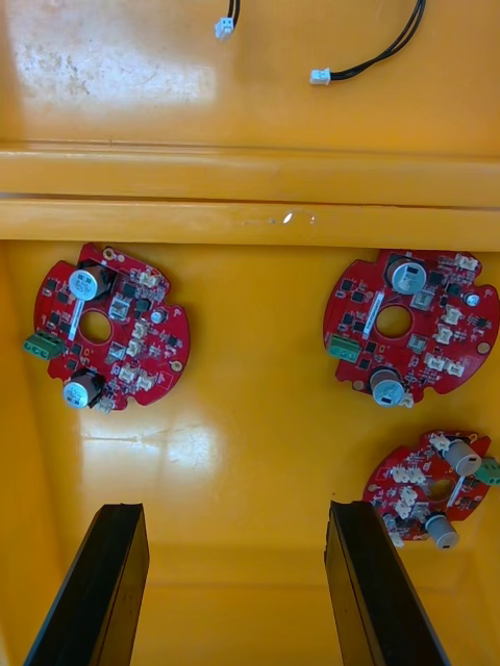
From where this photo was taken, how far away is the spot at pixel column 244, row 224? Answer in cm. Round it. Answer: 15
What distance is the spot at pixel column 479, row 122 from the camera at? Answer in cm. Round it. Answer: 19
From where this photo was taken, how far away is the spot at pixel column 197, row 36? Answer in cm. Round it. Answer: 18
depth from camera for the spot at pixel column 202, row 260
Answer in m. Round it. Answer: 0.22
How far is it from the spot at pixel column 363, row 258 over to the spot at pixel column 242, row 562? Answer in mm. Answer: 237
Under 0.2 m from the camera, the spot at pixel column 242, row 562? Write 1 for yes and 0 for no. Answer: 0
